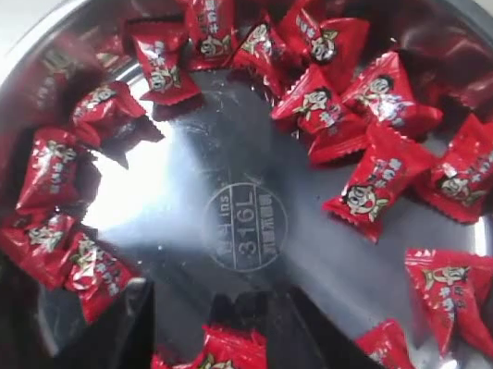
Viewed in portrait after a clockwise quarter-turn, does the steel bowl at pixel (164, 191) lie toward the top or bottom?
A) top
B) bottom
A) top
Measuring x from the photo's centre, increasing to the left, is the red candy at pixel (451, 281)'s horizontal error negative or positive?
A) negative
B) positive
A) negative
